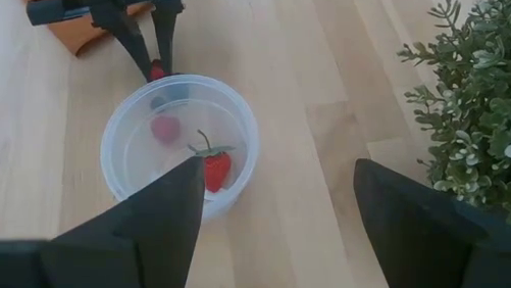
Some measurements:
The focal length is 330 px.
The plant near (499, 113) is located 110 mm from the end effector's fingertips.
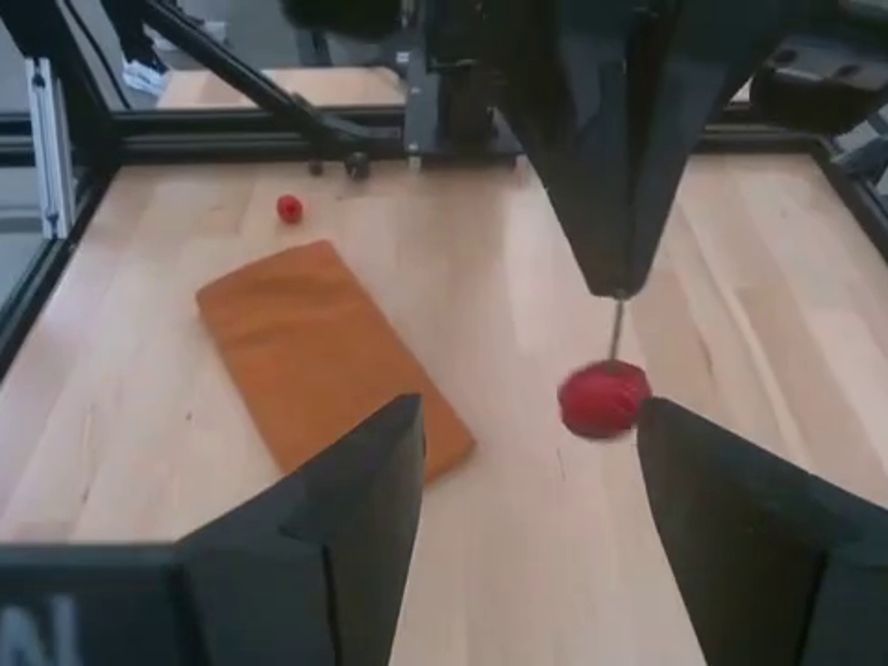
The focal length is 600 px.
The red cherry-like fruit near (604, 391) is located 37 mm from the end effector's fingertips.
